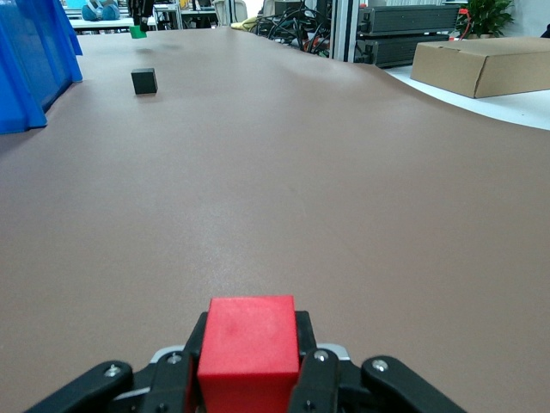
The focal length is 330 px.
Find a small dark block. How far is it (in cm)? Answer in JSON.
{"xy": [143, 77], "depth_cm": 55.4}
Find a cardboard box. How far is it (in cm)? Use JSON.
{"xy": [482, 68], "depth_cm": 52.7}
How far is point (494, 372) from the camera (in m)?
0.14
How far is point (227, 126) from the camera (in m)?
0.42
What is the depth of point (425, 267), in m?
0.20
